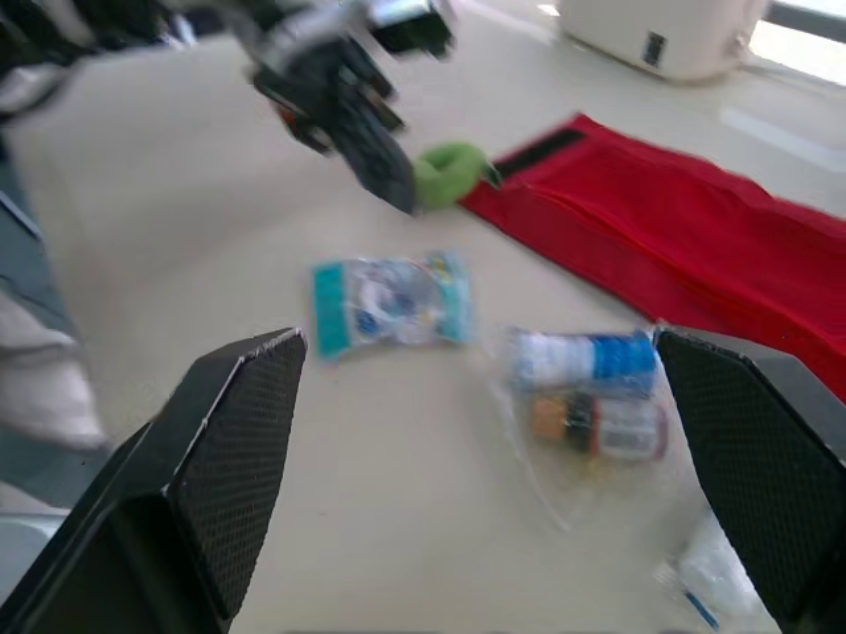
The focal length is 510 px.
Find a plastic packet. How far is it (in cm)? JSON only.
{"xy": [406, 303], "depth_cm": 31.6}
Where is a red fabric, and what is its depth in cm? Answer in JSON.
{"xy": [706, 227], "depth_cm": 37.1}
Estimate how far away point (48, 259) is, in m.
0.350
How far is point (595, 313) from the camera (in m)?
0.316
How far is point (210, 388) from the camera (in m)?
0.069
